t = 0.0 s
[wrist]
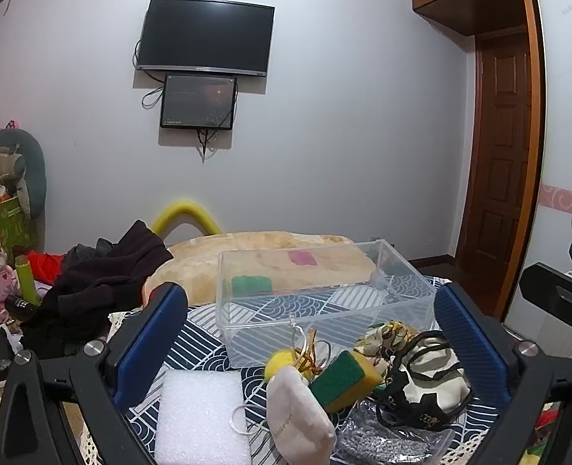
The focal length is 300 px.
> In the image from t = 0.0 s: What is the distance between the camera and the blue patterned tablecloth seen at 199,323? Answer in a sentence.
The z-distance from the camera to the blue patterned tablecloth seen at 199,323 is 0.378 m.
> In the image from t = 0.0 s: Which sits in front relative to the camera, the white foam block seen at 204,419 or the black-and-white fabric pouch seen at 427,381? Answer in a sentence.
Depth-wise, of the white foam block seen at 204,419 and the black-and-white fabric pouch seen at 427,381, the nearer is the white foam block.
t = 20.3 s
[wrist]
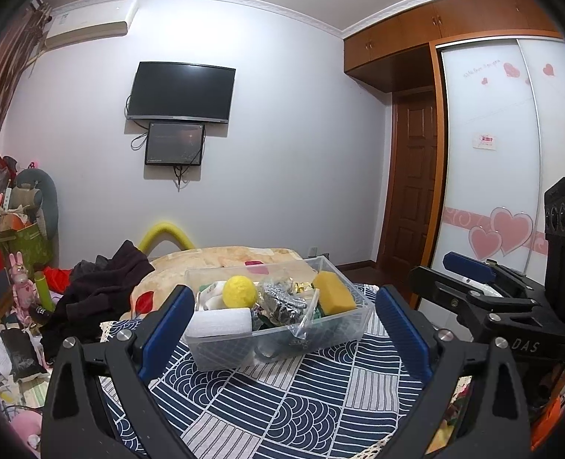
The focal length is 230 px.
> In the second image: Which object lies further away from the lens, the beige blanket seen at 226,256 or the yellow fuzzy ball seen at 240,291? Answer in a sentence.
Between the beige blanket seen at 226,256 and the yellow fuzzy ball seen at 240,291, the object deeper in the scene is the beige blanket.
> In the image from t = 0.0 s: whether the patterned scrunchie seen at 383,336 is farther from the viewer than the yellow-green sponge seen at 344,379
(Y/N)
Y.
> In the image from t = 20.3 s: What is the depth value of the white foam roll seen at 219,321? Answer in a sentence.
The white foam roll seen at 219,321 sits 0.223 m from the camera.
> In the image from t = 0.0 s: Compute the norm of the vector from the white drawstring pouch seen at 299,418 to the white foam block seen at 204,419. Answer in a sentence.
As the crow flies, the white drawstring pouch seen at 299,418 to the white foam block seen at 204,419 is 0.093 m.
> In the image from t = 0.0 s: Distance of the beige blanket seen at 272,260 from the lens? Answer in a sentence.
From the lens, the beige blanket seen at 272,260 is about 0.437 m away.
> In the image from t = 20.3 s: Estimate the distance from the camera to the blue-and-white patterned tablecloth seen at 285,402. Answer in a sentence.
Looking through the camera, the blue-and-white patterned tablecloth seen at 285,402 is about 0.217 m away.
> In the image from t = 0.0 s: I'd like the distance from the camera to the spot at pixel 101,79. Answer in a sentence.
The depth of the spot at pixel 101,79 is 1.255 m.
